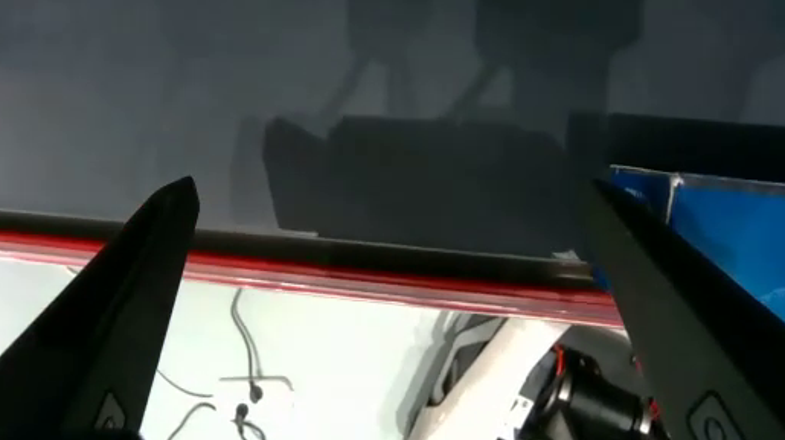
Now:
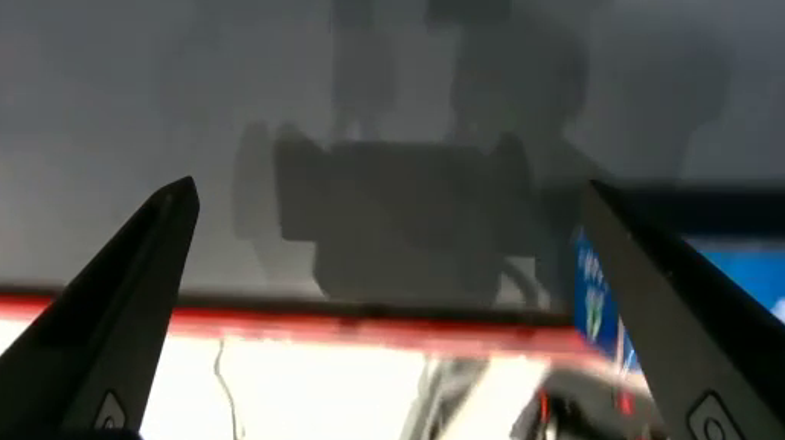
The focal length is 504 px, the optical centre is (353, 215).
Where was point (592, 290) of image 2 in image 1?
hidden
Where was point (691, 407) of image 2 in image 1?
on the gripper
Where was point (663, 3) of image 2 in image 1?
out of view
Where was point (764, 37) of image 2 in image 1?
out of view
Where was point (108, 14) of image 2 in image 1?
out of view
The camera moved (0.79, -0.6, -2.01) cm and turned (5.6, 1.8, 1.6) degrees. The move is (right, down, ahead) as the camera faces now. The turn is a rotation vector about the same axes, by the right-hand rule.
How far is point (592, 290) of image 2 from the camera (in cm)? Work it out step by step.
Same point in image 1: hidden, so can't triangulate
Depth by eye ≈ 17.3 cm
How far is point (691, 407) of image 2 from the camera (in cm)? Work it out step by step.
Same point in image 1: it moves with the camera, so can't triangulate
Depth by eye ≈ 8.7 cm
